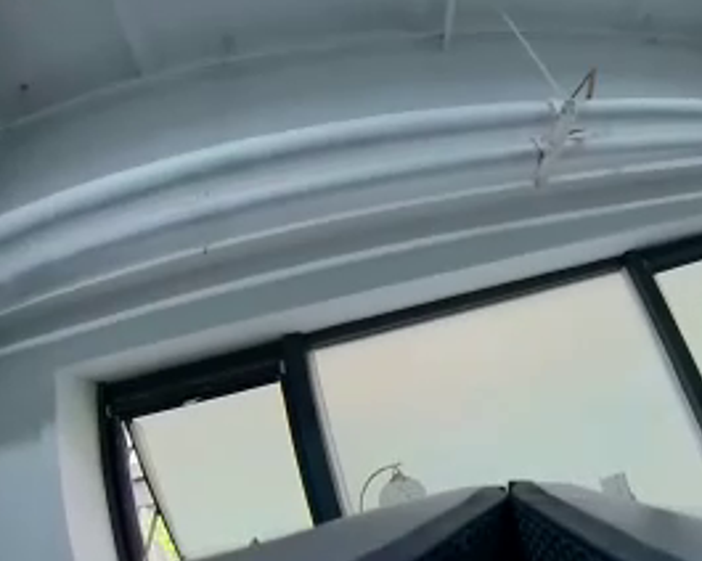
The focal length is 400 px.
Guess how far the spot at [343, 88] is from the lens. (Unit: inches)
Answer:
72.1 inches
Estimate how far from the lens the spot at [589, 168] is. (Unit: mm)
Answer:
1350 millimetres
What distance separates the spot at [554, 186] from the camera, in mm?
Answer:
1506 millimetres
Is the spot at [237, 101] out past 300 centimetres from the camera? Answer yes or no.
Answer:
No
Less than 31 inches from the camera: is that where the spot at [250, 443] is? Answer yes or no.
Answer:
No
